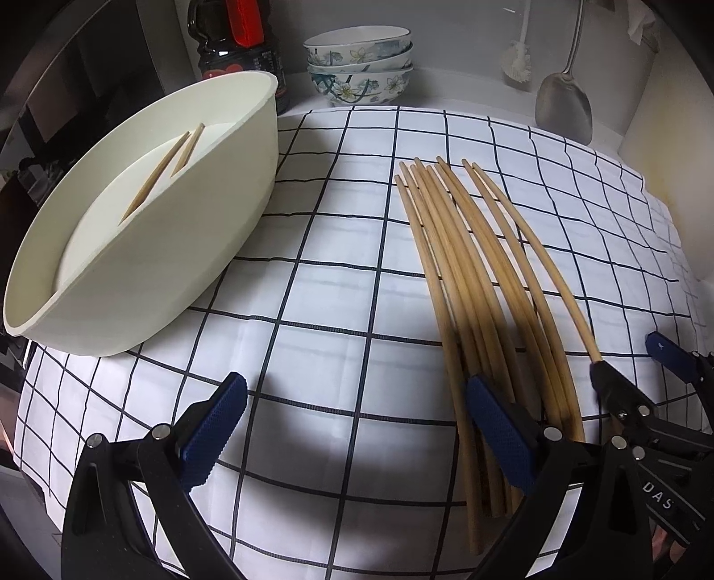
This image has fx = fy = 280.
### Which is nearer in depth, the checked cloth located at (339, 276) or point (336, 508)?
point (336, 508)

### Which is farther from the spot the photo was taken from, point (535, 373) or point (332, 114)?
point (332, 114)

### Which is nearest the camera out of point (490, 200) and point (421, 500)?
point (421, 500)

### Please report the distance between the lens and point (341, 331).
0.134 meters

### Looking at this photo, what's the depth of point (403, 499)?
0.094 meters

